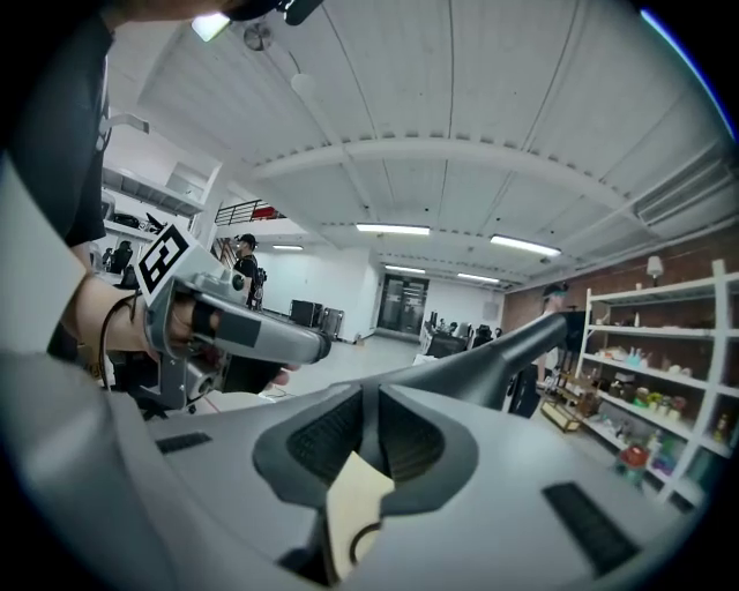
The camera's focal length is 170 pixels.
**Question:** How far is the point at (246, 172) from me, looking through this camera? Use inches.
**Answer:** 73.9in.

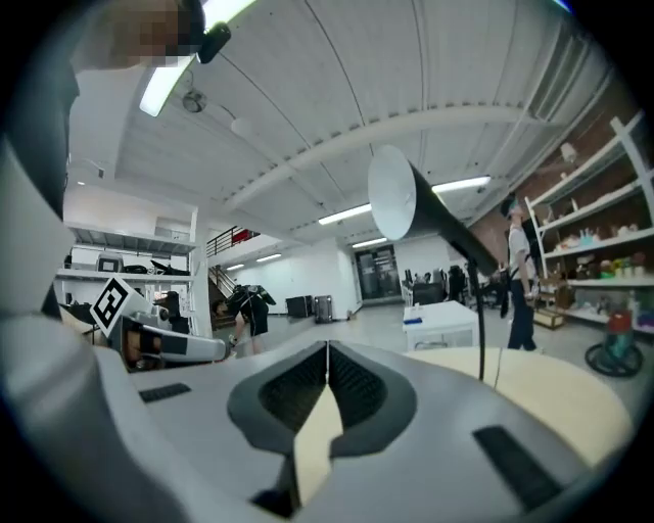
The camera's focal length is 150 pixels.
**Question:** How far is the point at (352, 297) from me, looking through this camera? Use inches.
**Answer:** 200.2in.

